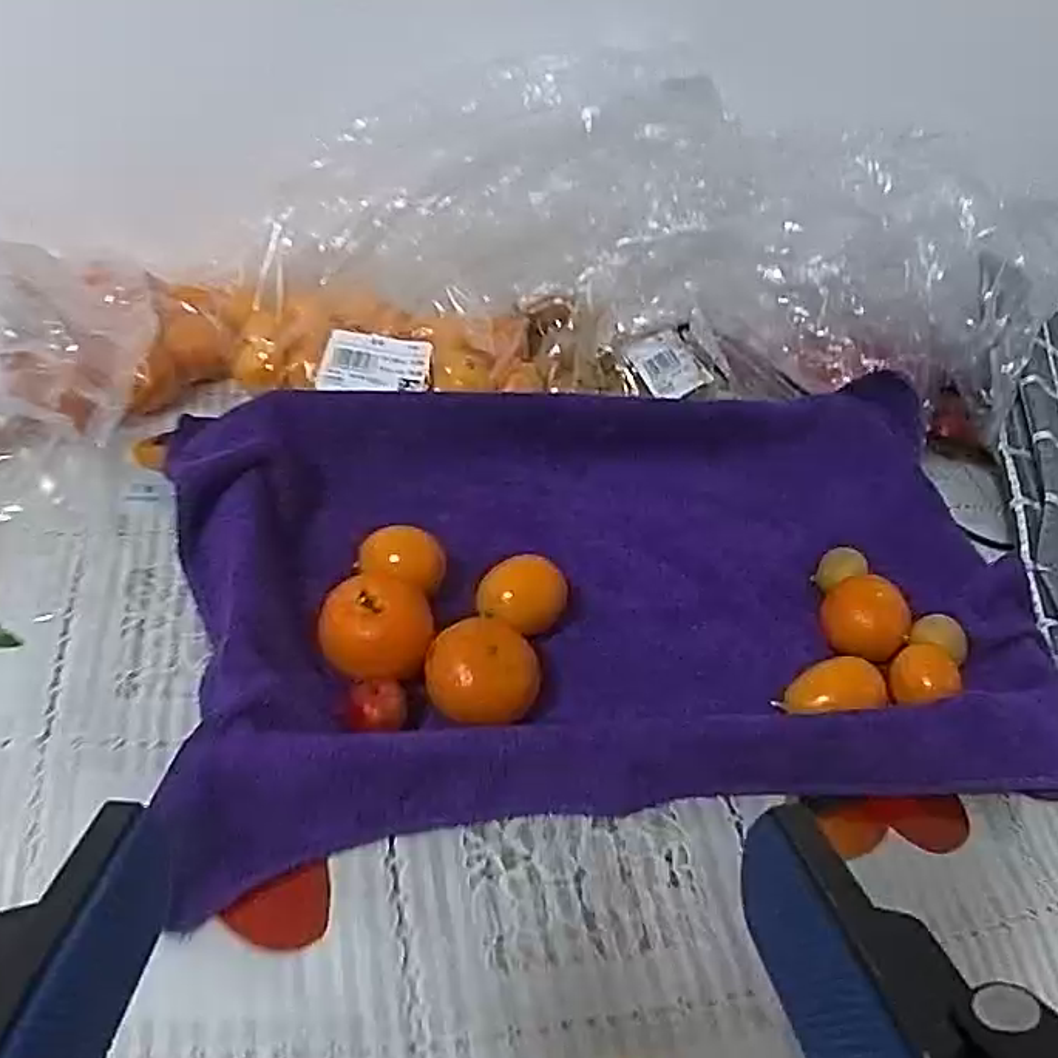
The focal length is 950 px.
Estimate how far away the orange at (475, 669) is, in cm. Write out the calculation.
True span ≈ 4.0 cm
Edge pixels: (425, 669), (539, 669)
Apparent span = 539 - 425 = 114 px
Distance = focal length * true span / apparent span = 950 * 4.0 / 114 = 33.3 cm
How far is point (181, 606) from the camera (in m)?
0.39
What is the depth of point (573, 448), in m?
0.47
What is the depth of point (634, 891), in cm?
30.4
